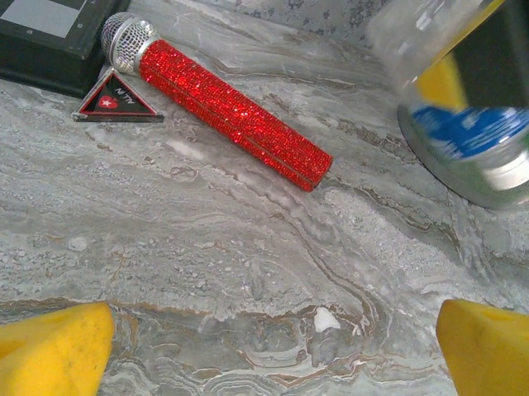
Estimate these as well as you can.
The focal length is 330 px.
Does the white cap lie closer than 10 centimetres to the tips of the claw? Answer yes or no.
No.
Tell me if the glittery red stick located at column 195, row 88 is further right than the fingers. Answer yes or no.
No.
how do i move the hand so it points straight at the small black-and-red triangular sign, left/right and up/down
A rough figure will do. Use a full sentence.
The gripper is lined up with the small black-and-red triangular sign once it moves 13 centimetres to the left and 3 centimetres up.
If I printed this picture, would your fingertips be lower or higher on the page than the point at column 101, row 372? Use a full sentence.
In the picture, the fingertips appear higher than the point at column 101, row 372.
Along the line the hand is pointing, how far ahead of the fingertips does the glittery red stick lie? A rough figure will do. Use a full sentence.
To be level with the glittery red stick, the gripper must still advance 22 centimetres.
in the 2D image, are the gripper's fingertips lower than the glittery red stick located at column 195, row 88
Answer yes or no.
Yes.
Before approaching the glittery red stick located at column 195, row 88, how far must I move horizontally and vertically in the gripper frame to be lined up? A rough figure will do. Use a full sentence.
The gripper should go 7 centimetres to the left and 4 centimetres up.
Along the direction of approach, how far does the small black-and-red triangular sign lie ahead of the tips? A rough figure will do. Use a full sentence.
The axial distance from the jaws to the small black-and-red triangular sign is 21 centimetres.
